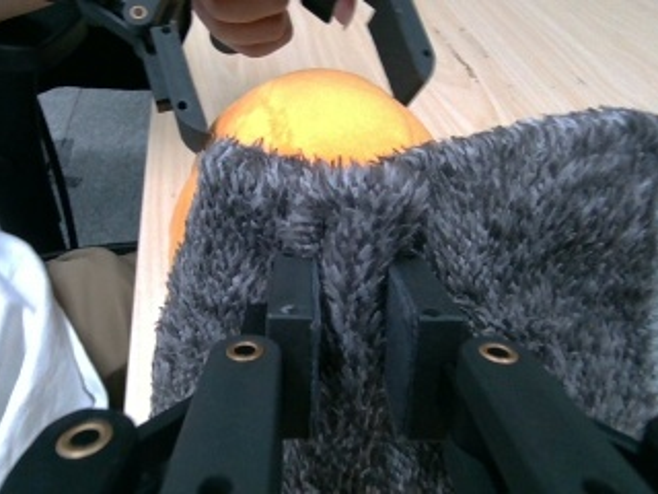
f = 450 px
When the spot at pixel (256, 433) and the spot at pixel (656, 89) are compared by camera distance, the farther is the spot at pixel (656, 89).
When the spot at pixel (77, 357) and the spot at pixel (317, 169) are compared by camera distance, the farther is the spot at pixel (77, 357).
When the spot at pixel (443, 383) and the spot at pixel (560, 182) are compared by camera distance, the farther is the spot at pixel (560, 182).
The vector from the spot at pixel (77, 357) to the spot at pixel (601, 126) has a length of 0.305 m.
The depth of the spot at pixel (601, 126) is 0.098 m.
